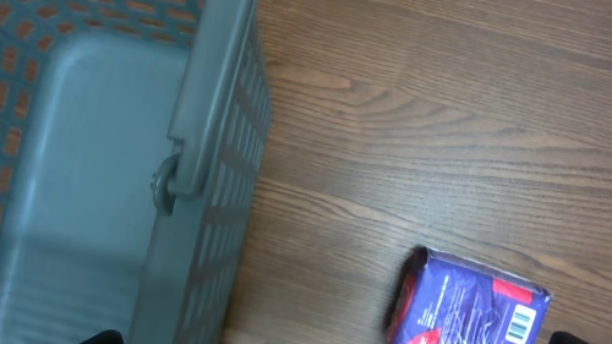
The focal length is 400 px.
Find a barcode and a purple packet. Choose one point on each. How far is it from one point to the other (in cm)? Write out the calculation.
Barcode: at (524, 315), depth ~ 34.7 cm
Purple packet: at (469, 314), depth ~ 34.7 cm
Difference in the image plane ~ 4.9 cm
Depth difference = 34.7 - 34.7 = 0.0 cm
Total distance = sqrt(difference in the image plane**2 + depth difference**2) = sqrt(4.9**2 + 0.0**2) = 4.9 cm
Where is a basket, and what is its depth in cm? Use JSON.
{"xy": [83, 75], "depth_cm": 41.8}
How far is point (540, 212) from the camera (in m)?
0.41
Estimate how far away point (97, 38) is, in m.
0.41
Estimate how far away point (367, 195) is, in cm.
41.2
